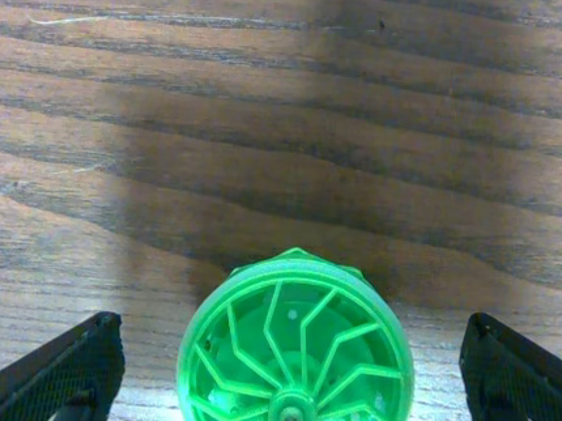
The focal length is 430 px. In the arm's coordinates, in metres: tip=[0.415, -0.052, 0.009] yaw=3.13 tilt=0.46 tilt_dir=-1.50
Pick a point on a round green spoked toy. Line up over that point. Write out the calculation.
Round green spoked toy: at (296, 358)
Going straight down, the gripper lands at: (281, 336)
Offset right in the image ≈ 0.003 m
Offset up in the image ≈ 0.000 m
Image right, in the arm's axes = (cos(yaw), sin(yaw)) = (cos(3.13), sin(3.13)) = (-1.000, 0.012)
Image up, in the arm's axes = (-sin(yaw), cos(yaw)) = (-0.012, -1.000)
Move = offset right × image right + offset up × image up = 0.003 × (-1.000, 0.012) + 0.000 × (-0.012, -1.000) = (-0.003, 0.000) m
Target = tip + move = (0.415, -0.052) + (-0.003, 0.000) = (0.412, -0.052) m
Length of the move = √((-0.003)² + 0.000²) = 0.003 m
Lined up before the move (within 0.02 m)? 0.003 < 0.02, so yes
